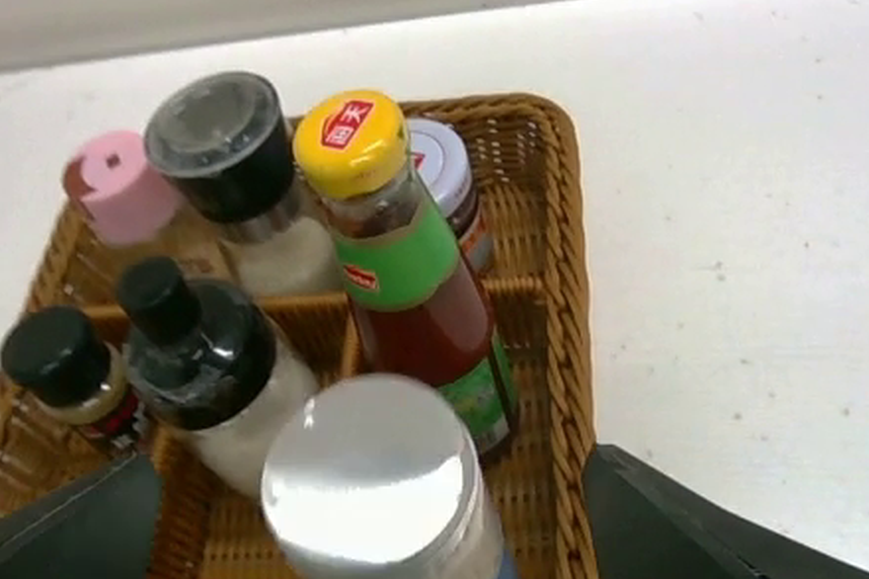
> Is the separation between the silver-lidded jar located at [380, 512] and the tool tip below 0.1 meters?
Yep
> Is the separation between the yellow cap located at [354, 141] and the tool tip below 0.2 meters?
Yep
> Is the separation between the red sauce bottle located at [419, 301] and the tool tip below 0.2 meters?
Yep
